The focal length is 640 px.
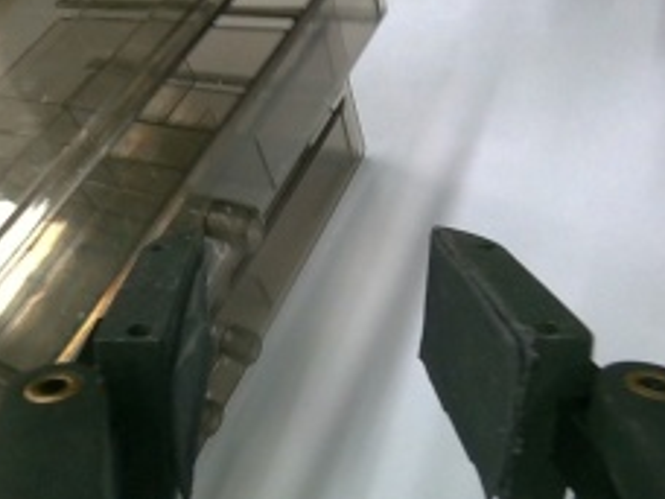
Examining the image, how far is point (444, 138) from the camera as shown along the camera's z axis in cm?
26.3

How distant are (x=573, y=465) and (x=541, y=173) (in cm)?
18.4

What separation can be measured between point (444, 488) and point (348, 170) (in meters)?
0.124

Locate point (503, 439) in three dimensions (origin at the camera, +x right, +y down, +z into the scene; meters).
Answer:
(0.020, 0.023, 0.079)

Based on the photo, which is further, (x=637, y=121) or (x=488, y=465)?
(x=637, y=121)

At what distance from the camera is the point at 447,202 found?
24.3 centimetres

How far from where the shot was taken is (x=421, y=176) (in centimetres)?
25.3

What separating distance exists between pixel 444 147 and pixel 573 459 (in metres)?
0.197

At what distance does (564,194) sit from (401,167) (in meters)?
0.060

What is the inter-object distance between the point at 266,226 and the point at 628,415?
14.9 cm

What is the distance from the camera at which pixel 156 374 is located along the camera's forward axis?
72 mm

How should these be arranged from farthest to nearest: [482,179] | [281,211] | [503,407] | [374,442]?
1. [482,179]
2. [281,211]
3. [374,442]
4. [503,407]

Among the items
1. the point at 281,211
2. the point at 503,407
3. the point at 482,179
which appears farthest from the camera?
the point at 482,179

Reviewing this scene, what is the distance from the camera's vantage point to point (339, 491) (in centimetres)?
18.5

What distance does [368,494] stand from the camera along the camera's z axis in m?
0.183

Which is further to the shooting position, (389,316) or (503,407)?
(389,316)

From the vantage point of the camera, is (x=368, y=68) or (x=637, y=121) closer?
(x=637, y=121)

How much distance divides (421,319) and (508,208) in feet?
0.182

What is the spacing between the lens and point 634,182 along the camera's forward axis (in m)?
0.236

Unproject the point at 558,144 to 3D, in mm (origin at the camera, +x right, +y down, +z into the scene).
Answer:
(85, -40, 252)

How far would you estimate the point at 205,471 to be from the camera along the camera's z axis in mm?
194

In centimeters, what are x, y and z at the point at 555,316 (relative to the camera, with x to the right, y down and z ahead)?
(2.6, 0.8, 7.9)

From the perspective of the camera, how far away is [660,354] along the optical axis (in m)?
0.196
